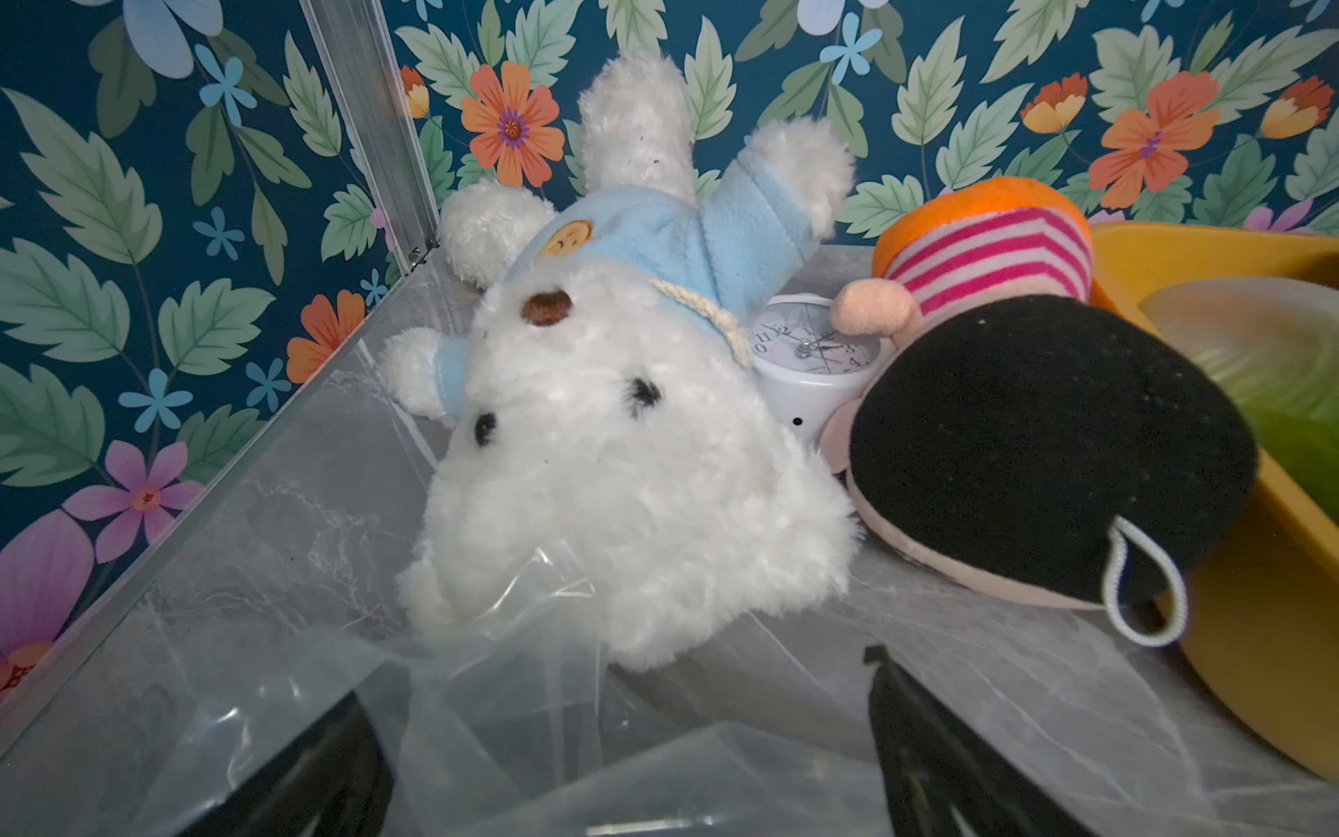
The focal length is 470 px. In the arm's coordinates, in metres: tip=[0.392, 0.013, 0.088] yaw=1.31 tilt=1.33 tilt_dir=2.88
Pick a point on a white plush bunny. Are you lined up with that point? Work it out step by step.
White plush bunny: pixel (616, 434)
Spot straight below the gripper: (650, 794)
Offset right in the image: about -0.009 m
Offset up in the image: about 0.056 m
Image right, in the arm's axes = (cos(yaw), sin(yaw)) = (cos(1.31), sin(1.31)) = (0.258, 0.966)
Image up, in the arm's axes = (-sin(yaw), cos(yaw)) = (-0.966, 0.258)
Move = offset right * image right + offset up * image up = -0.009 * (0.258, 0.966) + 0.056 * (-0.966, 0.258) = (-0.056, 0.006) m
New position = tip + move = (0.392, 0.013) + (-0.056, 0.006) = (0.336, 0.019) m
Distance to move = sqrt((-0.056)^2 + 0.006^2) = 0.056 m
Lined up (within 0.02 m)? 0.056 >= 0.02, so no
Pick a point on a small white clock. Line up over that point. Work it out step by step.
Small white clock: pixel (810, 354)
Spot straight below the gripper: (650, 794)
Offset right in the image: about 0.079 m
Offset up in the image: about 0.154 m
Image right, in the arm's axes = (cos(yaw), sin(yaw)) = (cos(1.31), sin(1.31)) = (0.258, 0.966)
Image up, in the arm's axes = (-sin(yaw), cos(yaw)) = (-0.966, 0.258)
Move = offset right * image right + offset up * image up = 0.079 * (0.258, 0.966) + 0.154 * (-0.966, 0.258) = (-0.128, 0.116) m
New position = tip + move = (0.392, 0.013) + (-0.128, 0.116) = (0.264, 0.129) m
Distance to move = sqrt((-0.128)^2 + 0.116^2) = 0.173 m
Lined up before moving (within 0.02 m)? 0.173 >= 0.02, so no
